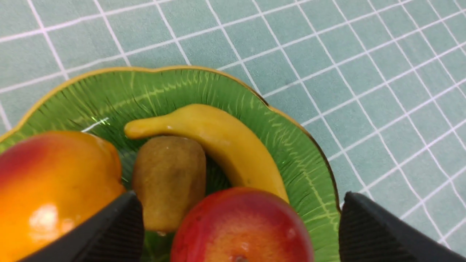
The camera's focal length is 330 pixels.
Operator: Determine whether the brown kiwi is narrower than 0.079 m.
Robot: yes
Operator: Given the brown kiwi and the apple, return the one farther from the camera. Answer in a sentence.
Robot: The brown kiwi is more distant.
